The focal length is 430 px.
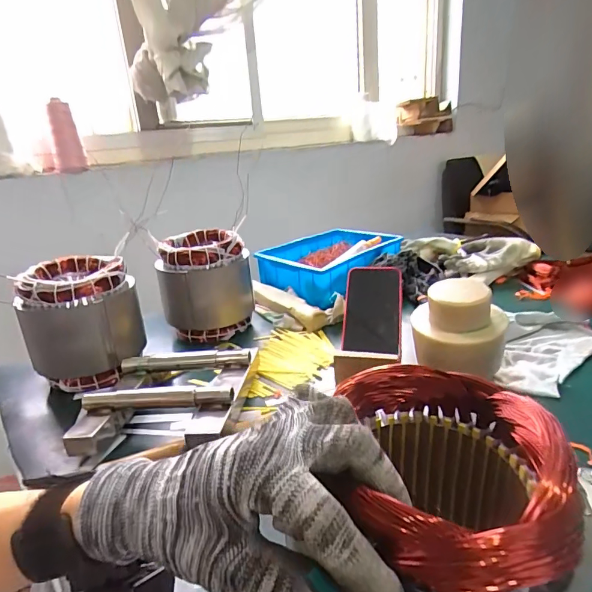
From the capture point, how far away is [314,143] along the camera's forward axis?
1.559 metres

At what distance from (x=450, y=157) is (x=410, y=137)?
8.58 inches

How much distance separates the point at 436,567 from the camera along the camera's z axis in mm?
167

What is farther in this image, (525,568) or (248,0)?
(248,0)

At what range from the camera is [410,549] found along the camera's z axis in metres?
0.171

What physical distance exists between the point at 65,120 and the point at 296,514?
1.087 meters

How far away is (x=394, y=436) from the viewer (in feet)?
0.942

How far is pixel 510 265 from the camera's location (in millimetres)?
870

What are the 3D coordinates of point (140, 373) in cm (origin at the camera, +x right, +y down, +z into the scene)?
(-20.9, 10.5, 57.7)

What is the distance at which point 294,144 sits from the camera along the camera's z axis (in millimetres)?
1515

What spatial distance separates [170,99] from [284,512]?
1098 mm

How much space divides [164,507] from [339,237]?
2.840 feet

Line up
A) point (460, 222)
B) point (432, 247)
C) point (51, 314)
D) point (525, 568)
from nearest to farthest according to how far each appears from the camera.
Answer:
point (525, 568) < point (51, 314) < point (432, 247) < point (460, 222)

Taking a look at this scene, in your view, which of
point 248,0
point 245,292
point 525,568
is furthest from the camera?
point 248,0

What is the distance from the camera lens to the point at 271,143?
1.443 m

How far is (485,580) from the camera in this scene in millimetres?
165

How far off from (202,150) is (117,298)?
84.0 centimetres

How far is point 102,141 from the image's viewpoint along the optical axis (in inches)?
44.44

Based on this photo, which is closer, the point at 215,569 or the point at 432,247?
the point at 215,569

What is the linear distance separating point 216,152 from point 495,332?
1.049m

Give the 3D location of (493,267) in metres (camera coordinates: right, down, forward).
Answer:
(0.400, -0.058, 0.870)

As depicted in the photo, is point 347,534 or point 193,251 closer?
point 347,534

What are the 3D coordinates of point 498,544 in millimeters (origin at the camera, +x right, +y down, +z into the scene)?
(78, 96, 165)
